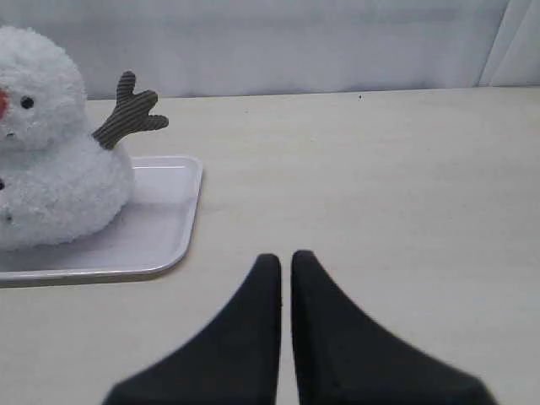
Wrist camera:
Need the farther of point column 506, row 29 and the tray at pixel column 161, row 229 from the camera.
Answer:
Of point column 506, row 29 and the tray at pixel column 161, row 229, the one with the larger depth is point column 506, row 29.
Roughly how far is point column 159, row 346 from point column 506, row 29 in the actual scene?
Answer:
distance from point column 159, row 346 to point column 506, row 29 is roughly 67.0 cm
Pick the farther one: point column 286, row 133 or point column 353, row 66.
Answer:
Depth comparison of point column 286, row 133 and point column 353, row 66: the farther is point column 353, row 66.
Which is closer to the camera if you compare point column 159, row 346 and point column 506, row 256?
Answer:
Of point column 159, row 346 and point column 506, row 256, the shallower in depth is point column 159, row 346.
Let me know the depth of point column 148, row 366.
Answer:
From the viewpoint of this photo, point column 148, row 366 is 28.5 cm away.
